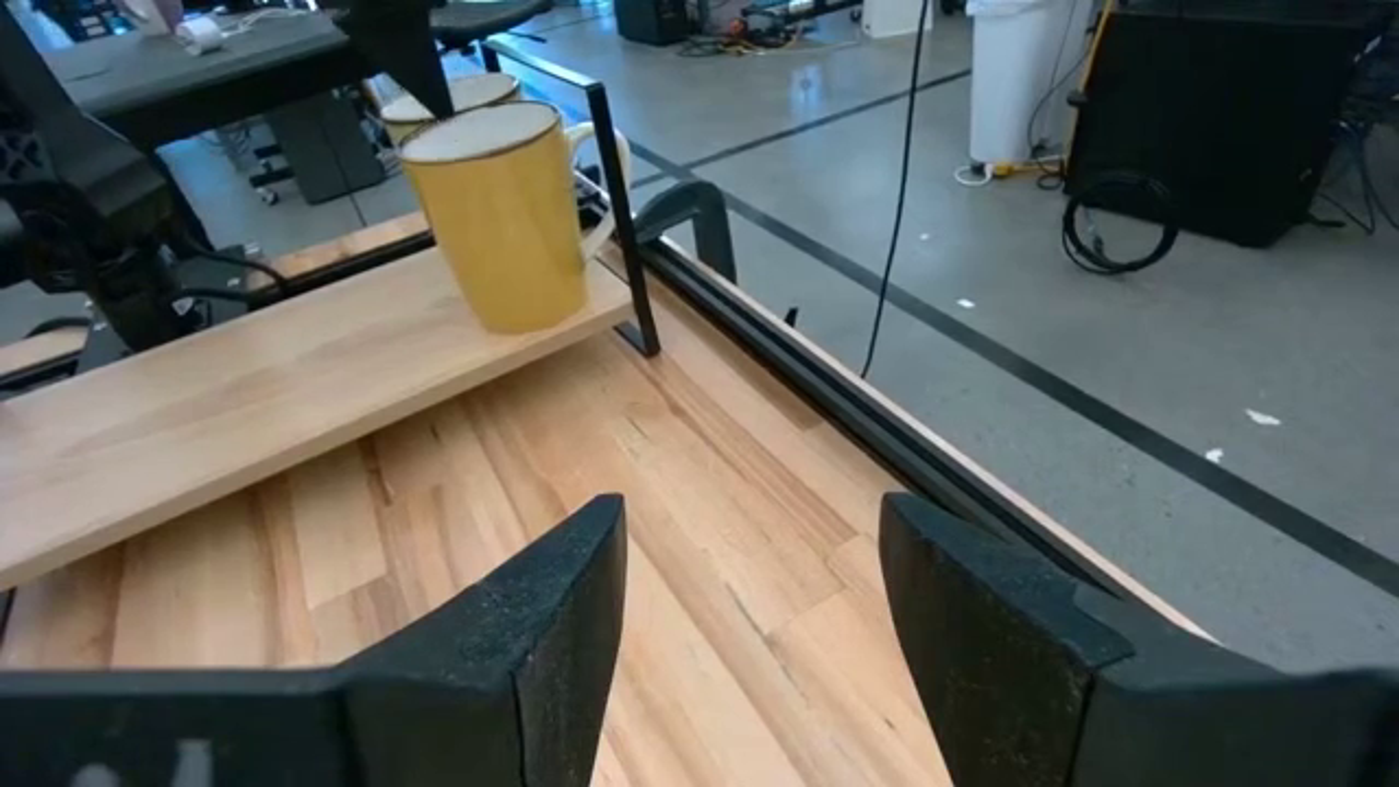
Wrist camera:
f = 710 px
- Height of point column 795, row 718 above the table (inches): 0.0
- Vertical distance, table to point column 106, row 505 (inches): 1.8
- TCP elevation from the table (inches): 7.8
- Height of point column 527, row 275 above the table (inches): 3.3
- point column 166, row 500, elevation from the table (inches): 1.8
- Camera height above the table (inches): 11.1
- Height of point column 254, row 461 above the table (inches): 1.8
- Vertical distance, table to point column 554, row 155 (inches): 5.8
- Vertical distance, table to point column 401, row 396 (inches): 1.8
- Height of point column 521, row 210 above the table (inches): 5.0
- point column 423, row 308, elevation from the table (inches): 1.9
